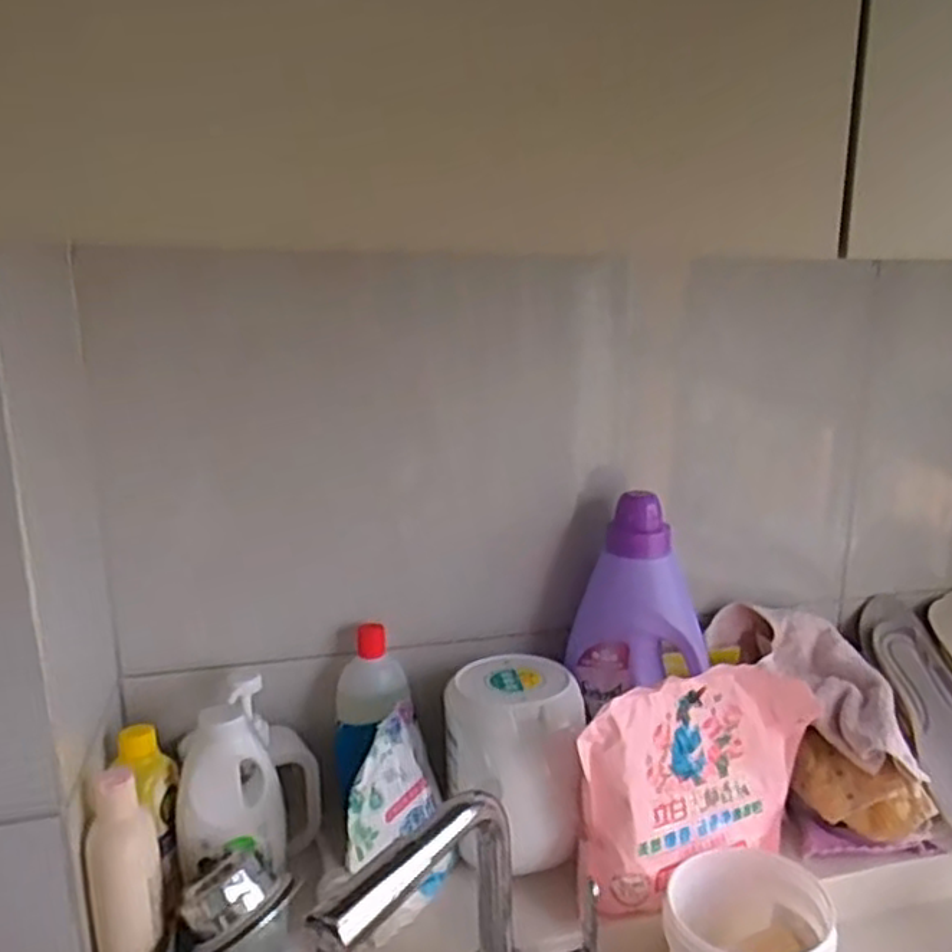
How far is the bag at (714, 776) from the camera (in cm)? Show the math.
Opposite edges: (660, 683), (659, 907)
Real size ~ 18.9 cm
Size in pixels = sqrt((660 - 659)**2 + (907 - 683)**2) = 224 px
Focal length ~ 870 px
Depth = focal length * real size / size in pixels = 870 * 18.9 / 224 = 73.4 cm
